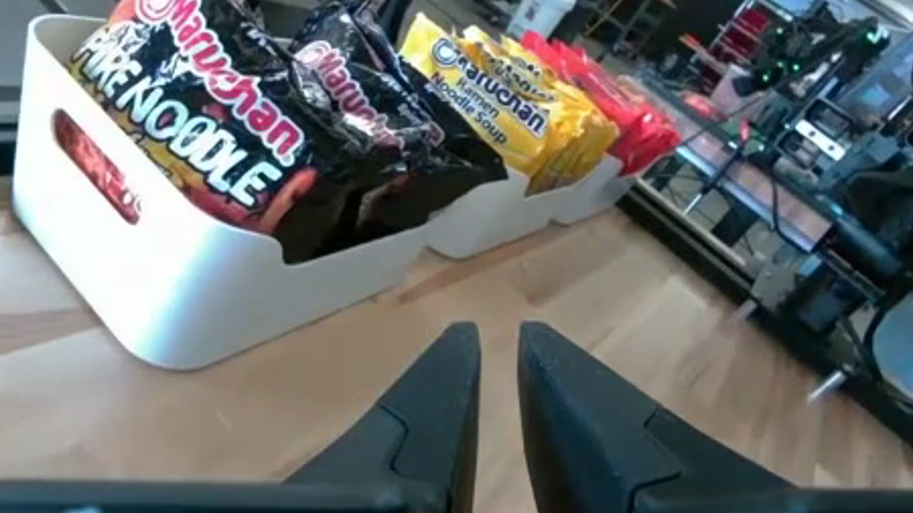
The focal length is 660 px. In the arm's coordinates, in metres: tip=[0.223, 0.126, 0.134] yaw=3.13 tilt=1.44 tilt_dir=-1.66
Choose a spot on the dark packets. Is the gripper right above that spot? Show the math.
Dark packets: at (199, 112)
Where the gripper would land: below the picture
Gap right in the picture ≈ -0.085 m
Gap up in the picture ≈ 0.142 m
Picture right, in the arm's axes = (cos(yaw), sin(yaw)) = (cos(3.13), sin(3.13)) = (-1.000, 0.012)
Picture up, in the arm's axes = (-sin(yaw), cos(yaw)) = (-0.012, -1.000)
Move = gap right × picture right + gap up × picture up = -0.085 × (-1.000, 0.012) + 0.142 × (-0.012, -1.000) = (0.083, -0.143) m
New position = tip + move = (0.223, 0.126) + (0.083, -0.143) = (0.306, -0.017) m
Length of the move = √(0.083² + (-0.143)²) = 0.165 m
Lined up (within 0.02 m)? 0.165 ≥ 0.02, so no
